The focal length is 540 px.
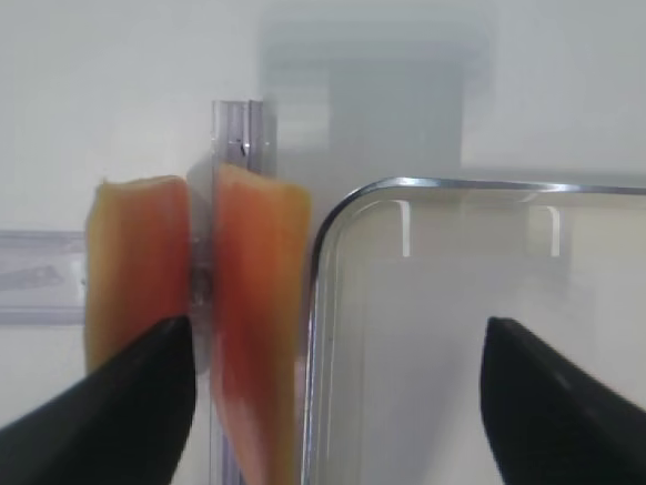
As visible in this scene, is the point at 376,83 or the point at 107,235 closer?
the point at 107,235

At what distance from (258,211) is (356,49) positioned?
0.09 m

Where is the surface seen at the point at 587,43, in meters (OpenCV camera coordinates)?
(0.098, -0.074, 0.198)

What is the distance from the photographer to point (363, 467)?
23.1 centimetres

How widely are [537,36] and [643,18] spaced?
0.133 ft

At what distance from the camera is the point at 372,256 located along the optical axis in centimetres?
21.3

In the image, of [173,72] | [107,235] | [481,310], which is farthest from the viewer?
[481,310]

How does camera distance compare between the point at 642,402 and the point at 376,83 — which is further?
the point at 642,402

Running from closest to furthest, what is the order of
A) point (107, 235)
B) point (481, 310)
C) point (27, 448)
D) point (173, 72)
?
point (27, 448)
point (107, 235)
point (173, 72)
point (481, 310)

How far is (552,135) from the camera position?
0.670 ft

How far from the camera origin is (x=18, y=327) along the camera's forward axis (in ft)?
0.68

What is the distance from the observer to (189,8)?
0.19 m

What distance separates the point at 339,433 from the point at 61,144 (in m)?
0.15

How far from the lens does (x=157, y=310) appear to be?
14.2cm

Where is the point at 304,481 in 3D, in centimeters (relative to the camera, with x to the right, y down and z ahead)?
(-0.7, 9.6, 22.8)

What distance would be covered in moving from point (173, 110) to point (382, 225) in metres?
0.09

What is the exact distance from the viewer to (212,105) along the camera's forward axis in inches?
7.66

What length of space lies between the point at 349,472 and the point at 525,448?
14.7cm

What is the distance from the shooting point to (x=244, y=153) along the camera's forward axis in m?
0.20

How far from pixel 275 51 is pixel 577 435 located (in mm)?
158

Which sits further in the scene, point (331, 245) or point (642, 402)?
point (642, 402)

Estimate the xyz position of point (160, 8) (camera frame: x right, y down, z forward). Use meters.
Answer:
(-0.056, -0.081, 0.187)

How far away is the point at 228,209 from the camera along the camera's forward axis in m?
0.17
